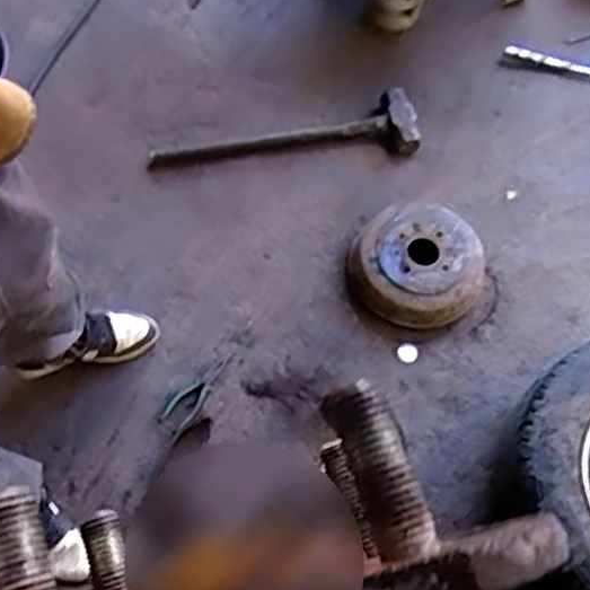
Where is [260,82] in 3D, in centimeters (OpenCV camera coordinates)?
(-8.2, -47.9, 179.3)

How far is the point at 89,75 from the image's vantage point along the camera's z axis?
70.66 inches

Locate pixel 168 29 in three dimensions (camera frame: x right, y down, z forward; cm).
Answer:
(-30.1, -62.4, 185.6)

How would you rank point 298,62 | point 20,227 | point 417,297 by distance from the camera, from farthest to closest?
point 298,62, point 417,297, point 20,227

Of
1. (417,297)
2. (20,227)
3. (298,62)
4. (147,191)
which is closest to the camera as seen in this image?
(20,227)

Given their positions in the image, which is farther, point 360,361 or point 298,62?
point 298,62

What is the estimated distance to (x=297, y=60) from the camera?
1.813 meters

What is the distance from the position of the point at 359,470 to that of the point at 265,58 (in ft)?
5.809

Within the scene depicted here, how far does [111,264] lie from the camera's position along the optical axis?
151.3cm

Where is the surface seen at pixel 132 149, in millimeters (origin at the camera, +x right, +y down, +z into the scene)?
(-353, -315, 1678)

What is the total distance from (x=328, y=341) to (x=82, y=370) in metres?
0.470

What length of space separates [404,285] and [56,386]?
675mm

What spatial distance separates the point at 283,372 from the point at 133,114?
69.5 centimetres

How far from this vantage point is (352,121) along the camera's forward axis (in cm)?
173.8

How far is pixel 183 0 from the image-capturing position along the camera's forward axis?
1.859m

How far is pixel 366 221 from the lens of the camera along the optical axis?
1.662 meters

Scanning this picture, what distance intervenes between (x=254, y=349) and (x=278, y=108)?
1.932ft

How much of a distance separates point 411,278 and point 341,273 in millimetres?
148

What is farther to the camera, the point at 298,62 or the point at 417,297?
the point at 298,62

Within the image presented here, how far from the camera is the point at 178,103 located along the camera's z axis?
1748 mm

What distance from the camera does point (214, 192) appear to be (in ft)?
5.385

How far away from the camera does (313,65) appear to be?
180.7 cm
